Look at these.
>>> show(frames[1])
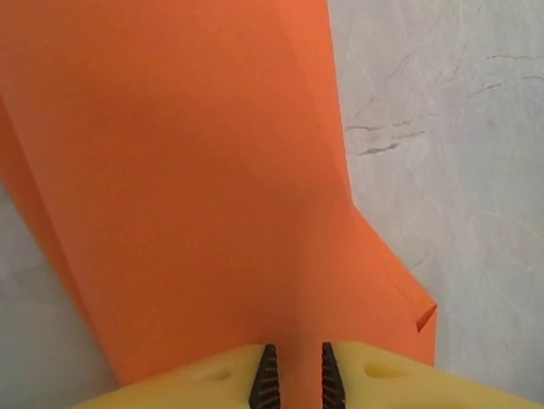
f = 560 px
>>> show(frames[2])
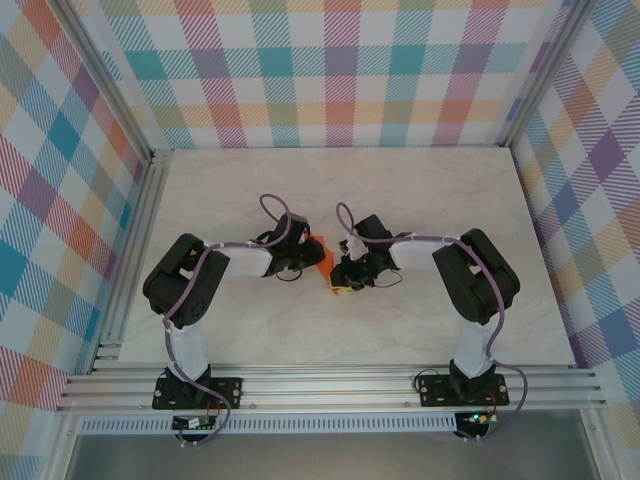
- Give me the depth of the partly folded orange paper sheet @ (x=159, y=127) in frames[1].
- 82 mm
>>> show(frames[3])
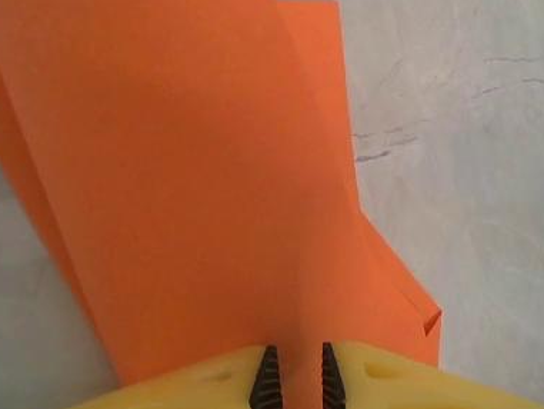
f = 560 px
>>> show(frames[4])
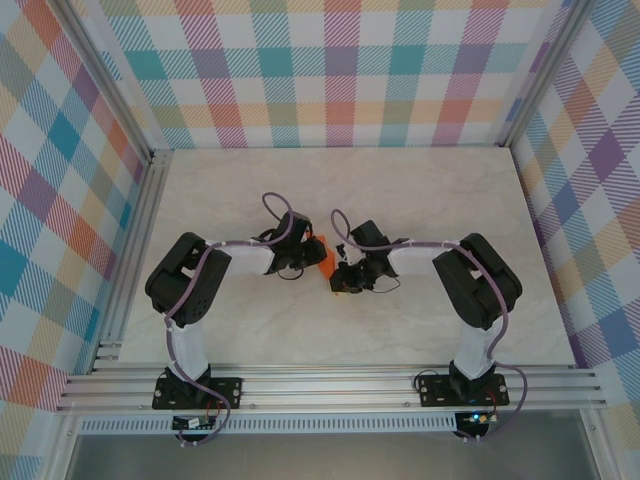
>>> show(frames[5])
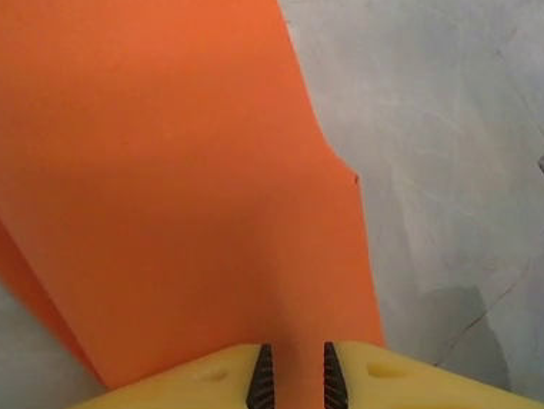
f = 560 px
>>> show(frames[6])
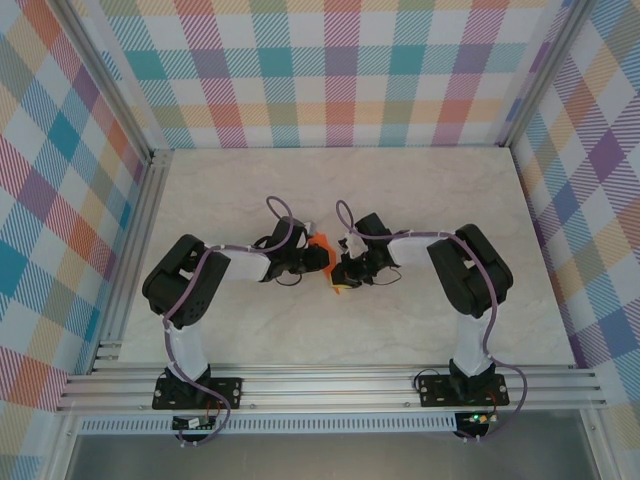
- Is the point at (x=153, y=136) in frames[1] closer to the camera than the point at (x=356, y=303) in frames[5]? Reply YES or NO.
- YES
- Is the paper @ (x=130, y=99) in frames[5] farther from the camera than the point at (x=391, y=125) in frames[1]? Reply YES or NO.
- NO
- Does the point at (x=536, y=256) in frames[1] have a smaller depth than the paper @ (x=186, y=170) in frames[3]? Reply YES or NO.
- NO
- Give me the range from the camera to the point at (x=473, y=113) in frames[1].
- 121 mm
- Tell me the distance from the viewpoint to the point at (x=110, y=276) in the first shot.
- 81 mm
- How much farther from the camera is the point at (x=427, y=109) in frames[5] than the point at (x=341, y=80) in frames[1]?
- 25 mm
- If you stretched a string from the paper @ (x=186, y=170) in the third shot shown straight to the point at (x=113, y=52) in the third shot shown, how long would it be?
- 19 mm
